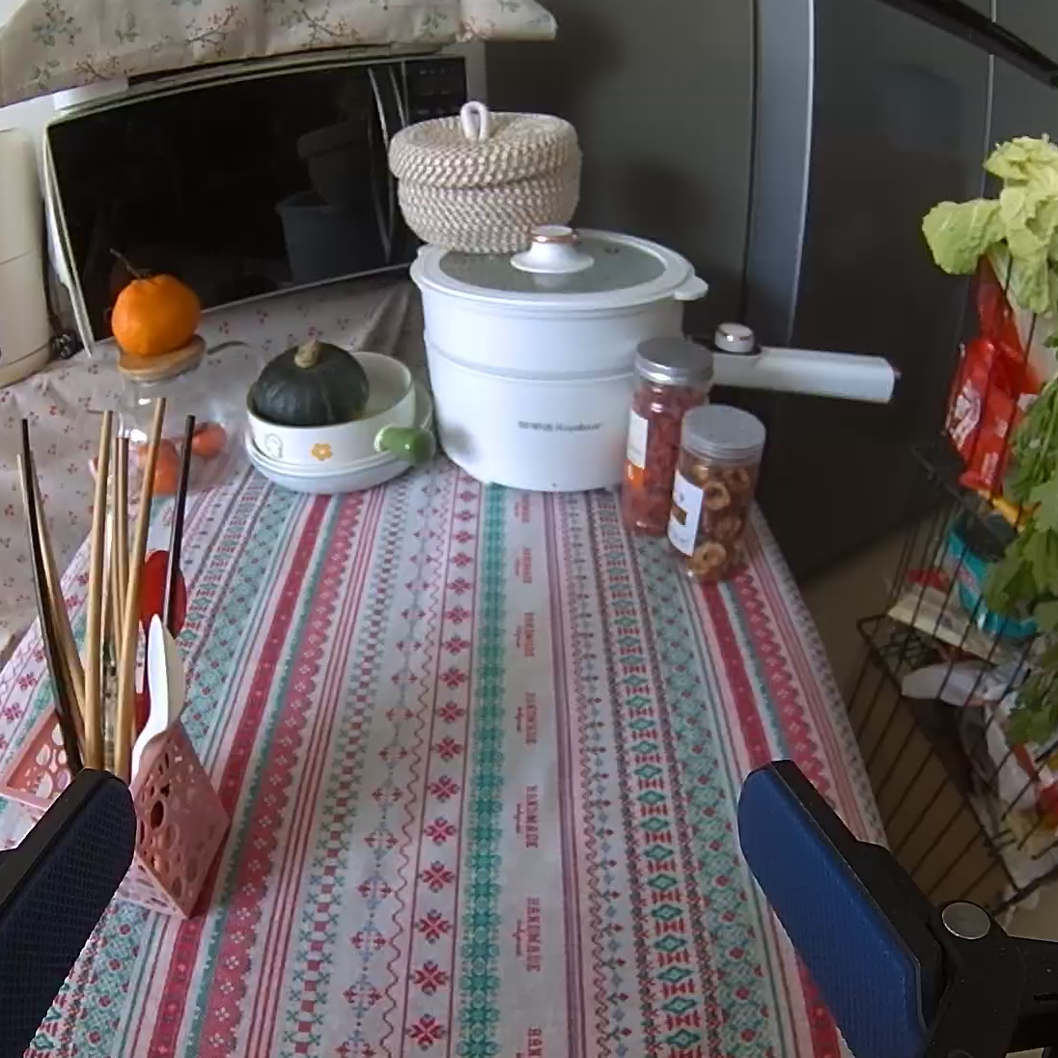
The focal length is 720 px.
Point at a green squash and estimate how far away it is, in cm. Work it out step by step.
Pixel: (313, 384)
Endpoints: (254, 383), (368, 383)
Apparent size = 368 - 254 = 114 px
True size ≈ 10.2 cm
Distance from the camera = focal length * true size / apparent size = 720 * 10.2 / 114 = 64.4 cm
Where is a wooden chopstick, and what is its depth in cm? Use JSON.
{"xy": [125, 663], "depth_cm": 30.9}
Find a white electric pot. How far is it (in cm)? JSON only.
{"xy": [533, 337], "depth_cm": 50.6}
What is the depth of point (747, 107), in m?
0.56
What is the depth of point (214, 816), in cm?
35.8
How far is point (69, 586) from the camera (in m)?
0.54
